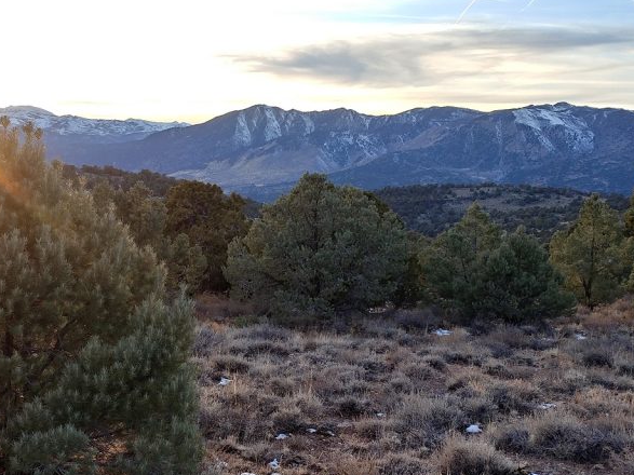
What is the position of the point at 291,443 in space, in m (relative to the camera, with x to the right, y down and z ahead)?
(-0.38, 2.86, 8.33)

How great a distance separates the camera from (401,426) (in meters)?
9.10

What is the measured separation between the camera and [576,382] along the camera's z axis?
12870 mm

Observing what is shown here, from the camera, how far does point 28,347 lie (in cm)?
548

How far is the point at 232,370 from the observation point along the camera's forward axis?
12.5 meters

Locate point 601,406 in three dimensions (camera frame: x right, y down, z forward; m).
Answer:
(4.76, 2.86, 10.79)

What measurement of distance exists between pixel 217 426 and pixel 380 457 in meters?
2.37

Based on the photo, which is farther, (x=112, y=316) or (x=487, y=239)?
(x=487, y=239)

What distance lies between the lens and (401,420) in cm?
928

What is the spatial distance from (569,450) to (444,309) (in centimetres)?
1465

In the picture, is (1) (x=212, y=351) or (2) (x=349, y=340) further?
(2) (x=349, y=340)

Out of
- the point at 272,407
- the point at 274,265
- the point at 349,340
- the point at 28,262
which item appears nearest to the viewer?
the point at 28,262

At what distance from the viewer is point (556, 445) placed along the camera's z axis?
846 cm

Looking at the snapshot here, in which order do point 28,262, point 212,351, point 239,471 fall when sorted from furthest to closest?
1. point 212,351
2. point 239,471
3. point 28,262

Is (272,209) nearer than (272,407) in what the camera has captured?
No

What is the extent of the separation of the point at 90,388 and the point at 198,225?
72.9ft

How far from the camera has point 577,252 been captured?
96.4 ft

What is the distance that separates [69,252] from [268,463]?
3.73 metres

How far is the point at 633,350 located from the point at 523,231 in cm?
630

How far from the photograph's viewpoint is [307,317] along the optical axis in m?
19.6

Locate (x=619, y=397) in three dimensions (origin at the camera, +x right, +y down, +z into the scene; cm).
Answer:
(537, 288, 1148)

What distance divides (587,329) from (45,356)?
66.3 feet

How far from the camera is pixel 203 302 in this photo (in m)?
24.7
